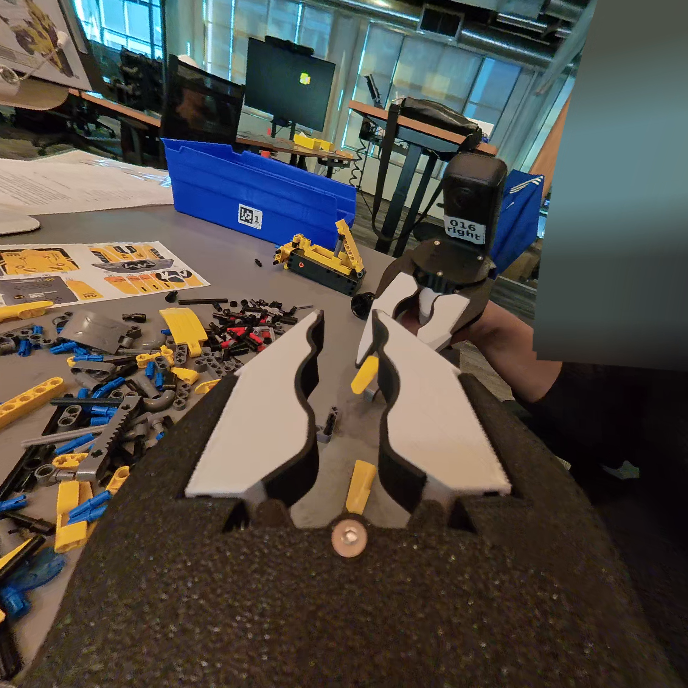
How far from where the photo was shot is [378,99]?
168.45 inches

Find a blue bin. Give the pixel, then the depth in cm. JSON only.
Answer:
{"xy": [263, 201], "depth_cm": 48.5}

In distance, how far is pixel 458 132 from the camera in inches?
54.87

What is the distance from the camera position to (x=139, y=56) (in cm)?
187.0

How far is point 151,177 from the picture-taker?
63.8 centimetres

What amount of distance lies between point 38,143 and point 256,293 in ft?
14.16

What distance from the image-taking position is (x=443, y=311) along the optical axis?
25.5 cm

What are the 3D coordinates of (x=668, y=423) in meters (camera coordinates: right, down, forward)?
(0.246, 0.060, 0.225)

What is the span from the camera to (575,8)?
3308 millimetres

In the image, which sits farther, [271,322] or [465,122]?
[465,122]

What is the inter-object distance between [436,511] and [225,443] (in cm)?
4.9

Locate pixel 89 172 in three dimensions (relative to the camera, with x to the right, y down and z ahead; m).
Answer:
(-0.456, -0.309, 0.557)

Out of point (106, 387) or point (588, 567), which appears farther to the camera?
point (106, 387)

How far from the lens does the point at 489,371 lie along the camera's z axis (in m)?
1.77

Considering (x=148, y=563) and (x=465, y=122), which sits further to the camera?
(x=465, y=122)

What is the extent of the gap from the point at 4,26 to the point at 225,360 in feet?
1.15

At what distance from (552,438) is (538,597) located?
402 mm

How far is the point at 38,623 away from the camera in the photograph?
11.7 cm

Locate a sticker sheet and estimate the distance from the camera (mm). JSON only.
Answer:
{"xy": [86, 271], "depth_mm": 309}
